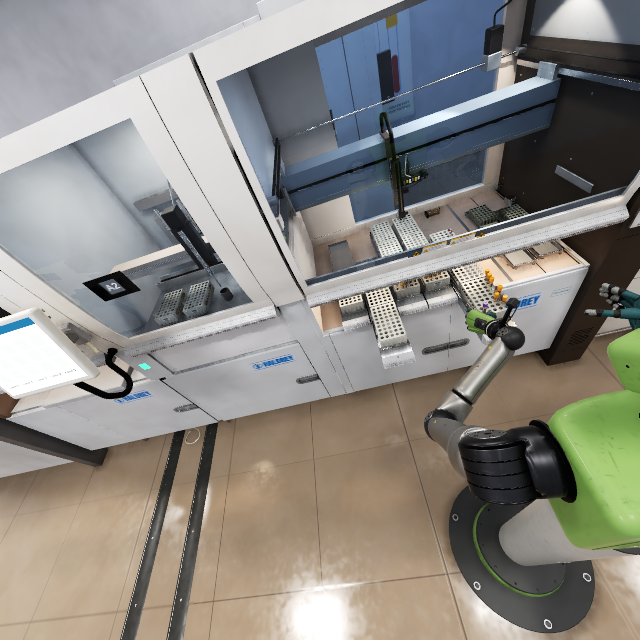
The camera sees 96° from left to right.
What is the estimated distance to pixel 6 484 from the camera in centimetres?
242.1

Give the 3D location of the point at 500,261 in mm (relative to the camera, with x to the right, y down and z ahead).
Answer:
(883, -286, 1406)

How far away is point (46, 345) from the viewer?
0.957 meters

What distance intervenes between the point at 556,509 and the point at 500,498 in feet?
0.506

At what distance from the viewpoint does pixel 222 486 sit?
6.169 ft

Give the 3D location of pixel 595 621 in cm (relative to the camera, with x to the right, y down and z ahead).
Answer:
(107.2, 117.3, 111.8)

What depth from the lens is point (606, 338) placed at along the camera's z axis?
1.779 meters

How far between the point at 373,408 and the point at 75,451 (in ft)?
7.173

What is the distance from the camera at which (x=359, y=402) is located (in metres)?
1.978

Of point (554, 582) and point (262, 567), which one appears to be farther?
point (262, 567)

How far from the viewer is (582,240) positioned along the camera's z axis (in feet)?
4.122

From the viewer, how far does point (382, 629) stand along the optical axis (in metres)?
1.268

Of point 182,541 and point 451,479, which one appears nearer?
point 451,479

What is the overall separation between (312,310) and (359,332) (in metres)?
0.288

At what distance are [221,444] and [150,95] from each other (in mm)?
2023

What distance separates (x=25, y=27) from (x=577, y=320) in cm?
490.8

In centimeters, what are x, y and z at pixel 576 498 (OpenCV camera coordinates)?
(39.0, 27.1, 43.7)

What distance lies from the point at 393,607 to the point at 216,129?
1.969m

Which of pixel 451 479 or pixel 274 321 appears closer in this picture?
pixel 274 321

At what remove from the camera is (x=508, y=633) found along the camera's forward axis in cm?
116.1

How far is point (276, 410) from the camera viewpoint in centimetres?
212.7

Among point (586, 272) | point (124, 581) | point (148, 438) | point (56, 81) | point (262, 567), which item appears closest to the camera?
point (586, 272)

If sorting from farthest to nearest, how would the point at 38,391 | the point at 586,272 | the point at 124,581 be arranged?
the point at 124,581, the point at 586,272, the point at 38,391
